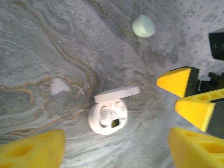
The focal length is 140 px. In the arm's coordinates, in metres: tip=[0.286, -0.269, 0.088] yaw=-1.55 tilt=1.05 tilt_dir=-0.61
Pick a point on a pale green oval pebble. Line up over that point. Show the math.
Pale green oval pebble: at (143, 25)
Where the gripper would land: (64, 134)
Gap right in the picture ≈ 0.123 m
Gap up in the picture ≈ 0.199 m
Picture right, in the arm's axes = (cos(yaw), sin(yaw)) = (cos(-1.55), sin(-1.55)) = (0.021, -1.000)
Picture up, in the arm's axes = (-sin(yaw), cos(yaw)) = (1.000, 0.021)
Move = gap right × picture right + gap up × picture up = 0.123 × (0.021, -1.000) + 0.199 × (1.000, 0.021) = (0.202, -0.119) m
New position = tip + move = (0.286, -0.269) + (0.202, -0.119) = (0.488, -0.388) m
Length of the move = √(0.202² + (-0.119)²) = 0.234 m
Already lined up (within 0.02 m)? 0.234 ≥ 0.02, so no
